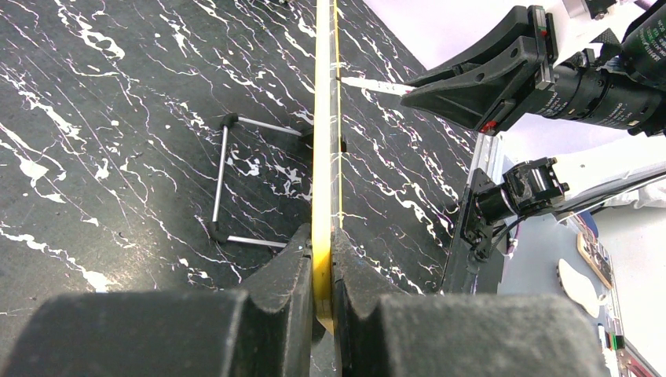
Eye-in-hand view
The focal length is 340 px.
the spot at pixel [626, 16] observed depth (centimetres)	22.6
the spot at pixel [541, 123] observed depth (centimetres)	79.2
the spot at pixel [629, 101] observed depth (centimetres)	28.3
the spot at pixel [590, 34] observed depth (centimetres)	23.5
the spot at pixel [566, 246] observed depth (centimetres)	82.2
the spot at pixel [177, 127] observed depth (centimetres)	36.5
